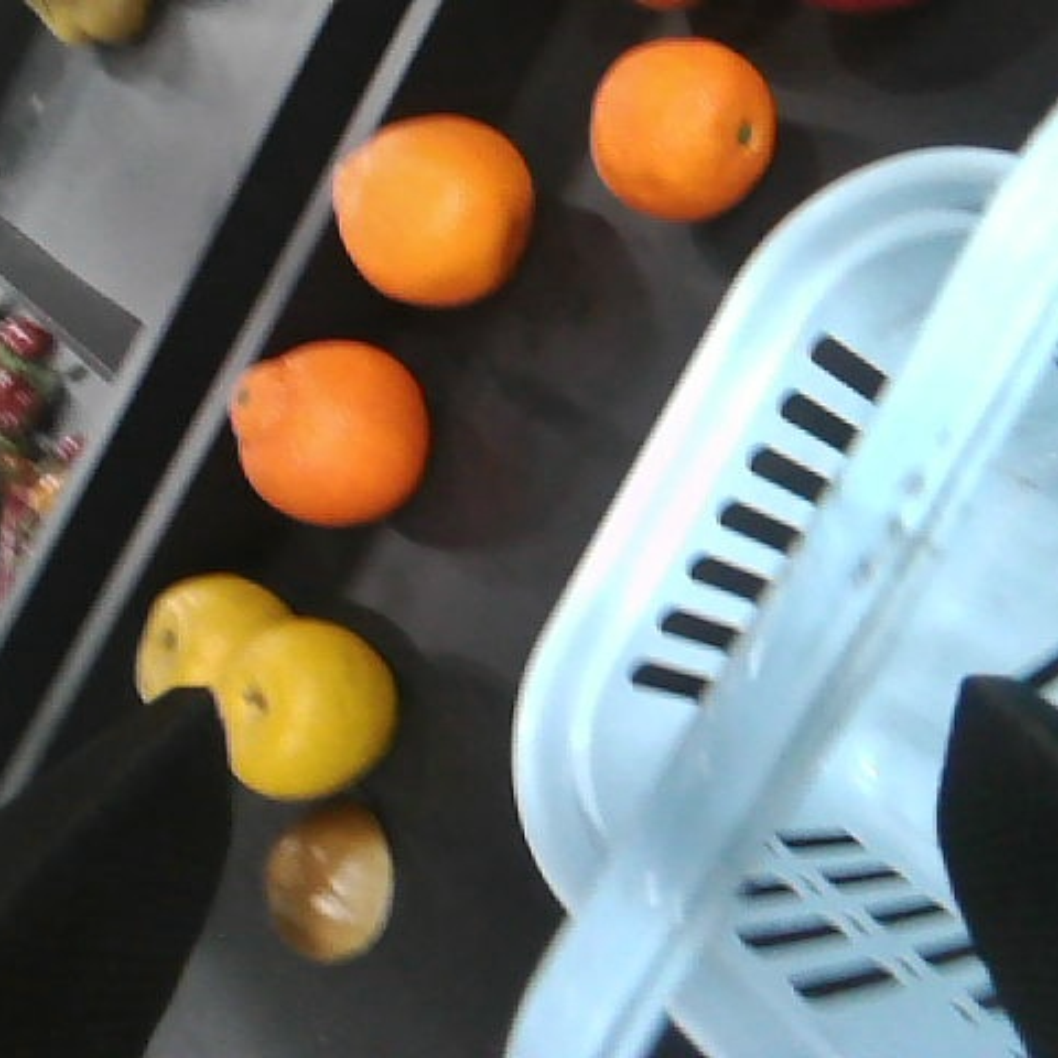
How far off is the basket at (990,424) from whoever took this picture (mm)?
Roughly 122 mm.
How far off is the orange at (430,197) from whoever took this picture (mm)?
Roughly 494 mm.
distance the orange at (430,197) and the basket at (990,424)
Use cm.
Roughly 40.9 cm.
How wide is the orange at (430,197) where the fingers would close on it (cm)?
Roughly 9.2 cm.
